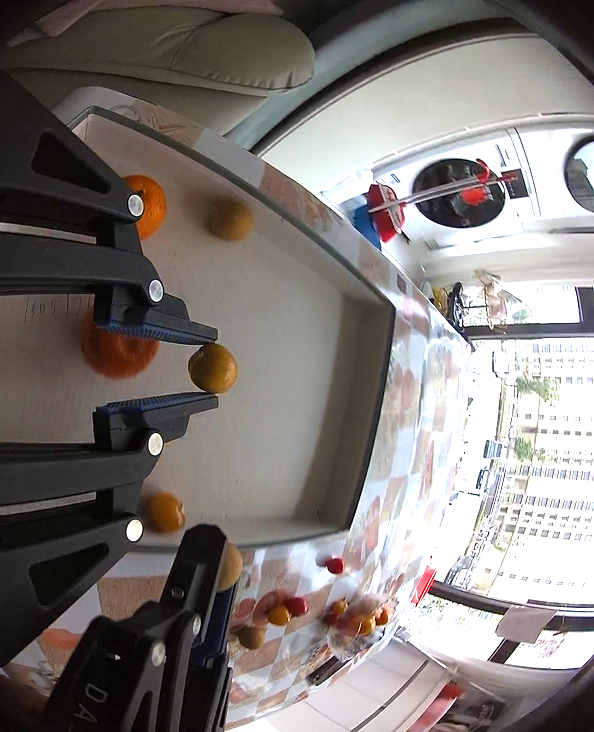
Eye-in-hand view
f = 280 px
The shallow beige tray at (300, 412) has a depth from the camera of 8.5 inches.
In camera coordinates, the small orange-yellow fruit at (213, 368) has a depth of 4.4 inches.
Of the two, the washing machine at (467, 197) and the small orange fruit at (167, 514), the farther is the washing machine.
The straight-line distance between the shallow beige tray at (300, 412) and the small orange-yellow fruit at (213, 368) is 4.6 inches.
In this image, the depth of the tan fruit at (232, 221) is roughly 6.1 inches.
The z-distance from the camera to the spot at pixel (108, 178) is 2.1 inches.
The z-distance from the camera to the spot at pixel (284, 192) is 8.0 inches.
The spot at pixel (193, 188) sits 5.8 inches from the camera.
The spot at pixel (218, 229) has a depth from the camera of 6.2 inches.
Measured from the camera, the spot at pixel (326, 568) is 9.8 inches away.
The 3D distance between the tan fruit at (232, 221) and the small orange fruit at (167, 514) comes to 6.8 inches.
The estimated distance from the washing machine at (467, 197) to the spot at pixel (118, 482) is 61.1 inches.
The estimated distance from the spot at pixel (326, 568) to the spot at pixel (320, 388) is 8.0 inches.
